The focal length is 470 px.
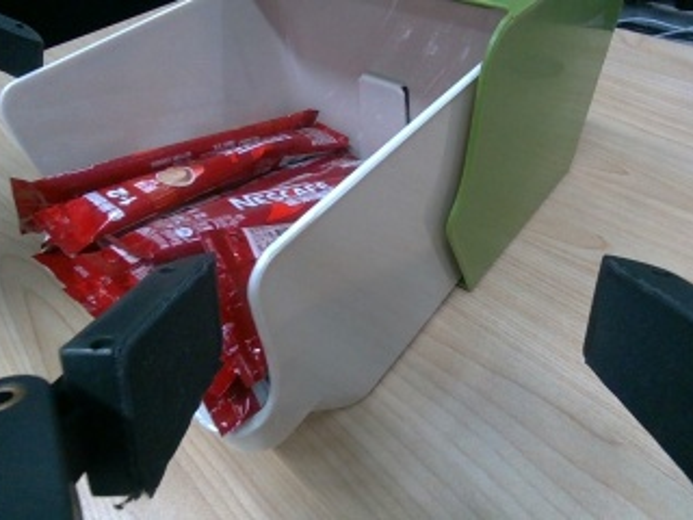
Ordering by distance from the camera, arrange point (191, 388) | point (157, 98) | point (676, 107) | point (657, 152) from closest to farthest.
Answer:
point (191, 388), point (157, 98), point (657, 152), point (676, 107)

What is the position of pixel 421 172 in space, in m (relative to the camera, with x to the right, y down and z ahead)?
(0.022, -0.026, 0.136)

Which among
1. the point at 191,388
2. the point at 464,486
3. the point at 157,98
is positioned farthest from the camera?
the point at 157,98

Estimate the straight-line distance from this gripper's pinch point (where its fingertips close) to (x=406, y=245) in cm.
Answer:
4.3

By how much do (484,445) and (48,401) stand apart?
157 mm

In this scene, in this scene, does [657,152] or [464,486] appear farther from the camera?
[657,152]

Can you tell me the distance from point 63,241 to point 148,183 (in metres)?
0.04

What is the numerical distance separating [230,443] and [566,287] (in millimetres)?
168

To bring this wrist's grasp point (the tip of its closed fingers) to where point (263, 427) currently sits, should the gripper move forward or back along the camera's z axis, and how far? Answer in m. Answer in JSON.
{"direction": "forward", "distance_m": 0.020}

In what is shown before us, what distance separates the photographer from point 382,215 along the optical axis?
0.13 meters

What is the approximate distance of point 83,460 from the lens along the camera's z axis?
64mm

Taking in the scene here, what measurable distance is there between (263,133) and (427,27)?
95 mm

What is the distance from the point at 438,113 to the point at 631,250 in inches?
6.46

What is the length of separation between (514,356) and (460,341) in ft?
0.08

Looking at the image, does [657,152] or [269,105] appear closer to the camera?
[269,105]

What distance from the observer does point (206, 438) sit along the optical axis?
190 millimetres

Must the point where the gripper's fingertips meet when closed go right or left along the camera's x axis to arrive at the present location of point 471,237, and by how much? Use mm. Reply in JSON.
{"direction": "right", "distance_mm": 39}

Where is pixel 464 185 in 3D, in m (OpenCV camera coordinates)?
(0.040, -0.025, 0.157)

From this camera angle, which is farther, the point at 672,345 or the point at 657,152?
the point at 657,152

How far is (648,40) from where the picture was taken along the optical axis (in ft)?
1.25

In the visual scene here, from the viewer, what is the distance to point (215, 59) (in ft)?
0.70

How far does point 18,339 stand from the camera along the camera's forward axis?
9.09 inches

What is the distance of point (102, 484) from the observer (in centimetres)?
6.7

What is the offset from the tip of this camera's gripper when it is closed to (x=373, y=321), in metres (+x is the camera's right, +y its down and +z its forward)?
(-0.002, 0.015, 0.050)

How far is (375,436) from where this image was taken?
18.4 cm

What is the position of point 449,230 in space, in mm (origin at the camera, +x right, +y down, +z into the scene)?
(37, -10, 167)

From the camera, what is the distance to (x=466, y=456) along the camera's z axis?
0.575 feet
